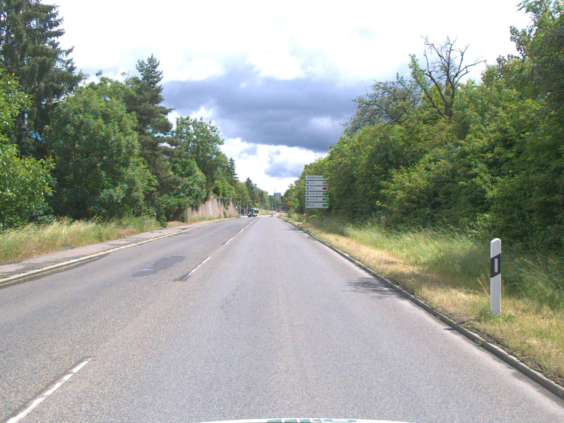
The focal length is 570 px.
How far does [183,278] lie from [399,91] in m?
33.6

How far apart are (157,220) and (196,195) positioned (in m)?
21.1

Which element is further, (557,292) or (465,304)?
(557,292)

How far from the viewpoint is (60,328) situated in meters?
7.59

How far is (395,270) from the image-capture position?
12.9 m

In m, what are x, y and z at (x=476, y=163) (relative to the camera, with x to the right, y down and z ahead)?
(7.27, -1.70, 21.23)

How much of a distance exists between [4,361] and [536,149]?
12.4 meters

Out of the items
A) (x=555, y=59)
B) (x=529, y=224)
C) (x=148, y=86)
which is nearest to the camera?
(x=555, y=59)

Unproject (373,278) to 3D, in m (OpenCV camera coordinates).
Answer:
(2.07, 1.45, 12.98)

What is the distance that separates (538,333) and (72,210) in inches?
1169

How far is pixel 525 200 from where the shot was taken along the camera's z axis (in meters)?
14.6

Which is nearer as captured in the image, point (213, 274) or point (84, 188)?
point (213, 274)

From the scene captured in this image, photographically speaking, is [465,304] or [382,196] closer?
[465,304]

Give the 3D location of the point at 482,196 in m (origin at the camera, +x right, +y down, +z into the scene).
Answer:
(7.03, -0.50, 19.93)

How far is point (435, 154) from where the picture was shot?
26359 millimetres

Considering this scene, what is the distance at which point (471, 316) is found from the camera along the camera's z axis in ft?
25.5

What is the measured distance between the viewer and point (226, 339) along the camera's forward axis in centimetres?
676

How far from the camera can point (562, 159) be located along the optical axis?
13026mm

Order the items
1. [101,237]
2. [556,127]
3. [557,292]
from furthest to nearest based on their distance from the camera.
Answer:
[101,237] → [556,127] → [557,292]

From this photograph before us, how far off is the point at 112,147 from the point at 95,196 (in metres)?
2.88

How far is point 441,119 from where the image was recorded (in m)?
30.2

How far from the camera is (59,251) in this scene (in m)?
22.2

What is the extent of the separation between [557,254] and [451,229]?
28.2 ft
